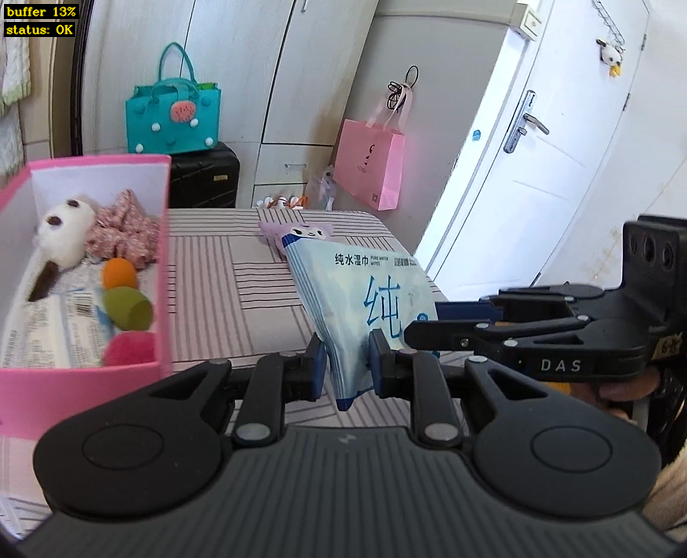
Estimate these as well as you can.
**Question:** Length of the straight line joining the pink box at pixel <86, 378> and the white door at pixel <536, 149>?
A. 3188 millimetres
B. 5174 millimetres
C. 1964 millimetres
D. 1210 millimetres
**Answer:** D

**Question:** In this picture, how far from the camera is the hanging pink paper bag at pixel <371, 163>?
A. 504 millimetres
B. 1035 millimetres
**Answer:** B

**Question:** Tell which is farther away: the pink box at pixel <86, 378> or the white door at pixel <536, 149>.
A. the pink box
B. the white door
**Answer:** B

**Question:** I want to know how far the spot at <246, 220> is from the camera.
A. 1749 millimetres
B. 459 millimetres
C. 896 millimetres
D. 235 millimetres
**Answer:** B

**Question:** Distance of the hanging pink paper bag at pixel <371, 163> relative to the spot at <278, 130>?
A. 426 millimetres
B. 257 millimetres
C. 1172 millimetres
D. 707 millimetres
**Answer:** A

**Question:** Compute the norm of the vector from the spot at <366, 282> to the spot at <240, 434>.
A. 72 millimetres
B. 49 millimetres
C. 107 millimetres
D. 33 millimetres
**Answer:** C

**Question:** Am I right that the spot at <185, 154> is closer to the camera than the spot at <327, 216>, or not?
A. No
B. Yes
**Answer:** A

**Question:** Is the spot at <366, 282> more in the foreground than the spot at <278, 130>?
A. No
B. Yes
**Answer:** B

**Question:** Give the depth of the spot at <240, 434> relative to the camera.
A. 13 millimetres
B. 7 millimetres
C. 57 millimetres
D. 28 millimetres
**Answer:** C

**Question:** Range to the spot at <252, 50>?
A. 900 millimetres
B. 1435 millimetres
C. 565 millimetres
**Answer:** A

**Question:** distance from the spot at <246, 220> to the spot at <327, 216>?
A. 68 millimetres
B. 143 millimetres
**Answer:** B

